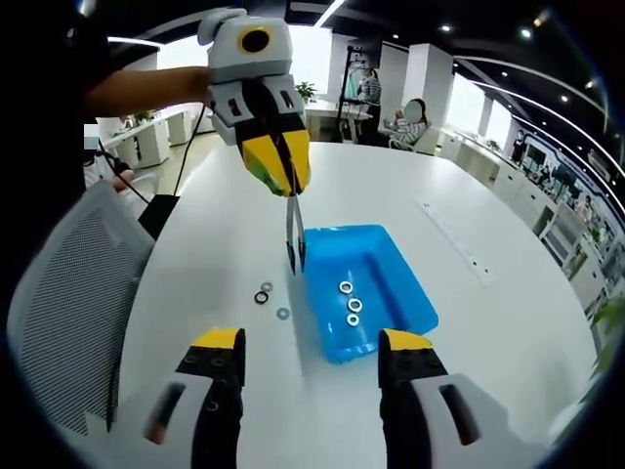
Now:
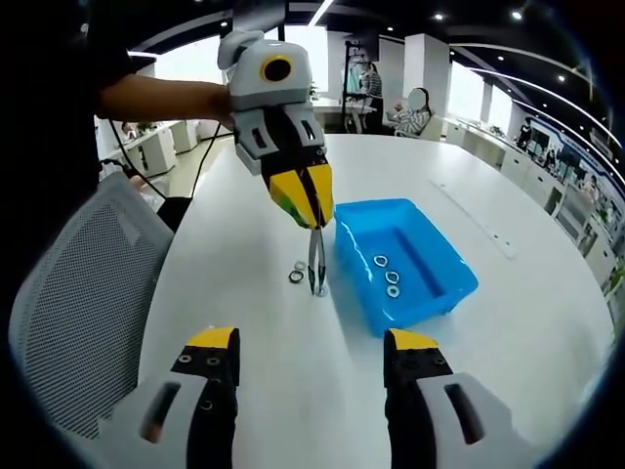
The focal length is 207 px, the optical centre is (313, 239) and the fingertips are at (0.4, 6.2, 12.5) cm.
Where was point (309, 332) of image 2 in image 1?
[268, 353]
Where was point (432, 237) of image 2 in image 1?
[400, 269]
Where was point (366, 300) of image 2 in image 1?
[325, 327]
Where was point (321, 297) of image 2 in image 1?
[283, 320]
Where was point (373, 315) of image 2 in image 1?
[327, 344]
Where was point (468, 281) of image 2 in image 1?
[429, 318]
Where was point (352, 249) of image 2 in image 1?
[319, 274]
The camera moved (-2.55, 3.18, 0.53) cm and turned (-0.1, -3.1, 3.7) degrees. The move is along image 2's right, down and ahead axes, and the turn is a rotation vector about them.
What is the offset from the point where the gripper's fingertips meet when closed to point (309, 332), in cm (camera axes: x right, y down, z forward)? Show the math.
Same point in image 1: (268, 353)
Lens distortion: too large to triangulate
Depth ~ 19.1 cm
Right of the camera ~ -0.4 cm
Down from the camera ~ 9.3 cm
Offset = (right, down, depth) - fingertips = (-0.4, 9.3, 19.1) - (0.4, 6.2, 12.5) = (-0.8, 3.1, 6.6) cm
Between the fingers? no
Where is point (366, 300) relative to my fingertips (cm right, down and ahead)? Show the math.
Same point in image 1: (325, 327)
Lens distortion: too large to triangulate
Depth ~ 19.6 cm
Right of the camera ~ 5.3 cm
Down from the camera ~ 6.2 cm
Offset = (right, down, depth) - fingertips = (5.3, 6.2, 19.6) - (0.4, 6.2, 12.5) = (4.9, 0.0, 7.1) cm
Between the fingers? no
